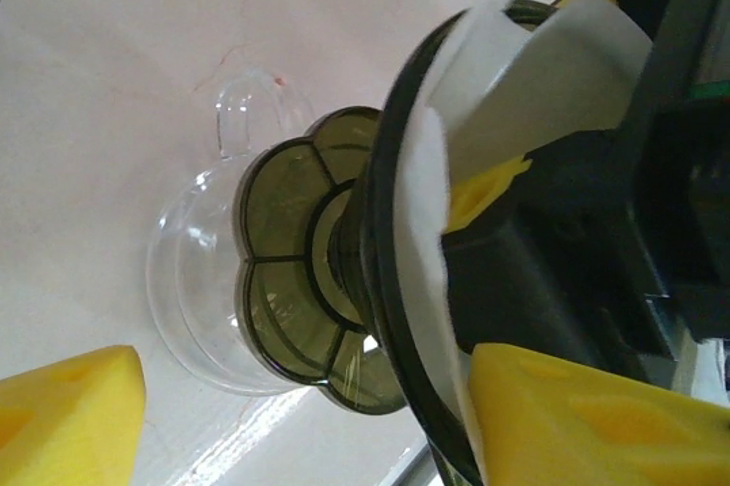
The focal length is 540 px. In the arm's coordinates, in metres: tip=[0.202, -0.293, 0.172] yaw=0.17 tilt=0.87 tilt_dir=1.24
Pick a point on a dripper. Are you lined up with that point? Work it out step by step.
Dripper: at (297, 254)
Where the gripper would land if lowered straight down: (127, 348)
Offset right in the picture ≈ 0.027 m
Offset up in the picture ≈ 0.029 m
Picture right, in the arm's axes = (cos(yaw), sin(yaw)) = (cos(0.17), sin(0.17)) = (0.986, 0.169)
Picture up, in the arm's axes = (-sin(yaw), cos(yaw)) = (-0.169, 0.986)
Move = offset right × picture right + offset up × picture up = 0.027 × (0.986, 0.169) + 0.029 × (-0.169, 0.986) = (0.022, 0.033) m
Target = tip + move = (0.202, -0.293) + (0.022, 0.033) = (0.224, -0.260) m
Length of the move = √(0.022² + 0.033²) = 0.040 m
Lined up (within 0.02 m)? 0.040 ≥ 0.02, so no
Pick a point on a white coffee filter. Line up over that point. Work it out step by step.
White coffee filter: at (542, 79)
Where the gripper would land if lowered straight down: (127, 348)
Offset right in the picture ≈ 0.052 m
Offset up in the picture ≈ 0.060 m
Picture right, in the arm's axes = (cos(yaw), sin(yaw)) = (cos(0.17), sin(0.17)) = (0.986, 0.169)
Picture up, in the arm's axes = (-sin(yaw), cos(yaw)) = (-0.169, 0.986)
Move = offset right × picture right + offset up × picture up = 0.052 × (0.986, 0.169) + 0.060 × (-0.169, 0.986) = (0.041, 0.068) m
Target = tip + move = (0.202, -0.293) + (0.041, 0.068) = (0.243, -0.225) m
Length of the move = √(0.041² + 0.068²) = 0.079 m
Already lined up (within 0.02 m)? 0.079 ≥ 0.02, so no
